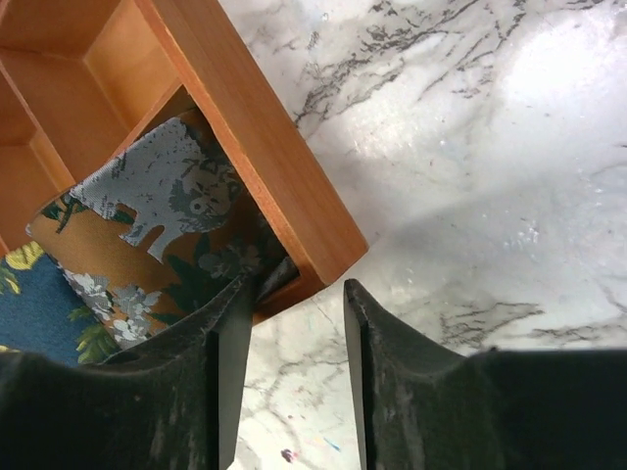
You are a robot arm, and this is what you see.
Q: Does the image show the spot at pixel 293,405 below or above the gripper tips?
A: below
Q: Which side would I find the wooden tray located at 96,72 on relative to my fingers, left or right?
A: left
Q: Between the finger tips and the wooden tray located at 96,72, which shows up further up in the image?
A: the wooden tray located at 96,72
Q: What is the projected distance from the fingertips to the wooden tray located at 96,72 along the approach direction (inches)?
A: ~4.7 in
